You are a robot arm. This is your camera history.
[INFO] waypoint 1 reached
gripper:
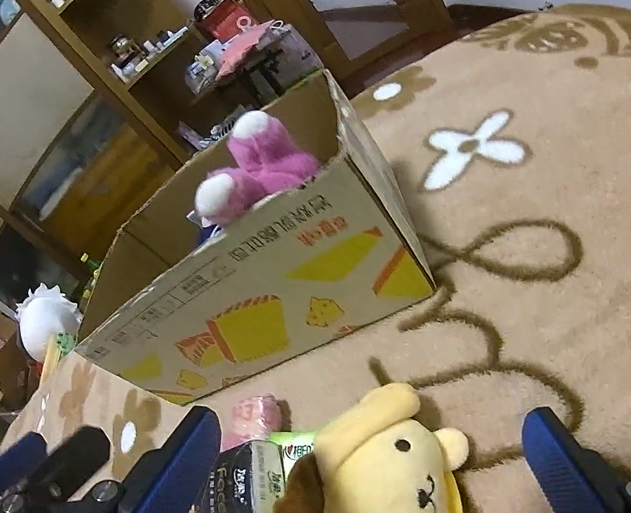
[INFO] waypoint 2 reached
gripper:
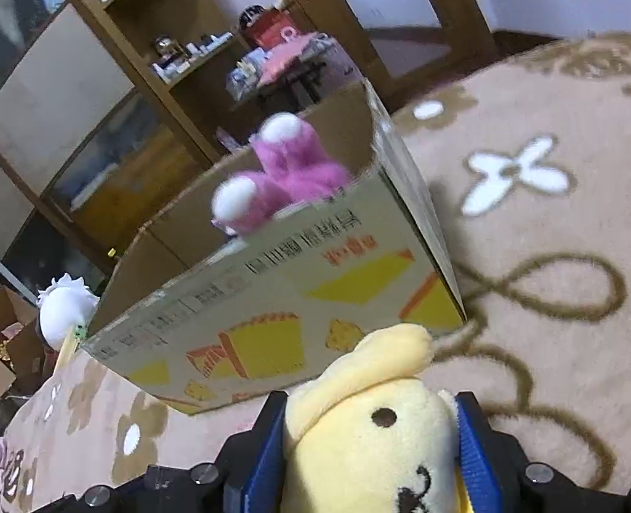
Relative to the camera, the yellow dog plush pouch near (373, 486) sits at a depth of 77 mm.
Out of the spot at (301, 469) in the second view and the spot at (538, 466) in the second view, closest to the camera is the spot at (538, 466) in the second view.
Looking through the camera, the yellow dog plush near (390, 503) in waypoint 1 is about 117 mm away.
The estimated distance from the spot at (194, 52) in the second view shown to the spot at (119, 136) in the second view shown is 437 mm.
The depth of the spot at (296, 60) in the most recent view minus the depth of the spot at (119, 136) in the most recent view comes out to -270 mm.
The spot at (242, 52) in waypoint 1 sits 1042 mm from the camera.
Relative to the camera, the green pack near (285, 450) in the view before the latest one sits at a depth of 181 mm.
